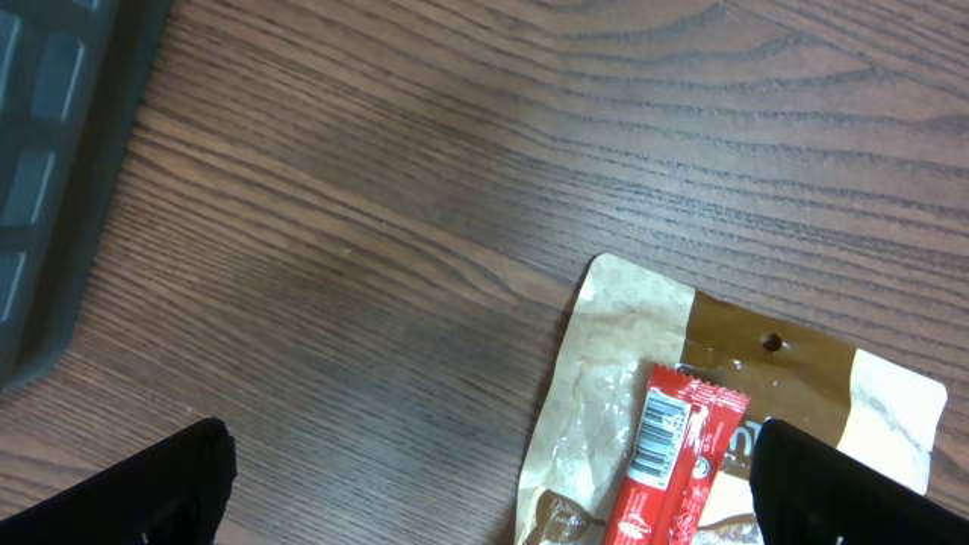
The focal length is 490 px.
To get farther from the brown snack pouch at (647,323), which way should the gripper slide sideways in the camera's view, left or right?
left

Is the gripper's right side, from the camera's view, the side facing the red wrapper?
yes

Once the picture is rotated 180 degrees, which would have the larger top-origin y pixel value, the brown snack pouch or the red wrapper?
the brown snack pouch

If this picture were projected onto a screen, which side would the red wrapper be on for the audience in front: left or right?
right

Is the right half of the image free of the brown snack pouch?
no

